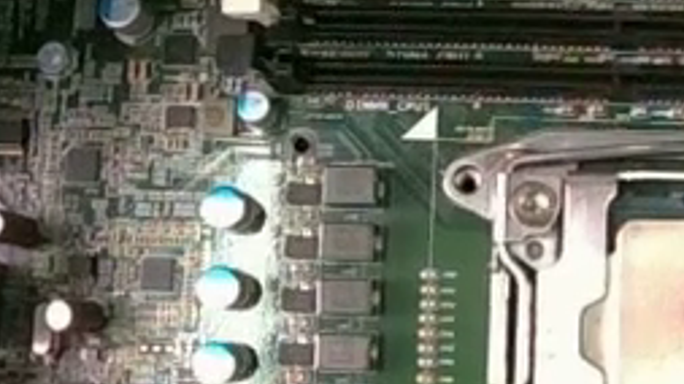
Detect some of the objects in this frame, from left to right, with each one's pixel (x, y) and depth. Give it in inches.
1. cylindrical capacitor: [60, 315]; 7.6 in
2. cylindrical capacitor: [223, 288]; 7.7 in
3. cylindrical capacitor: [228, 206]; 7.8 in
4. cylindrical capacitor: [255, 109]; 7.8 in

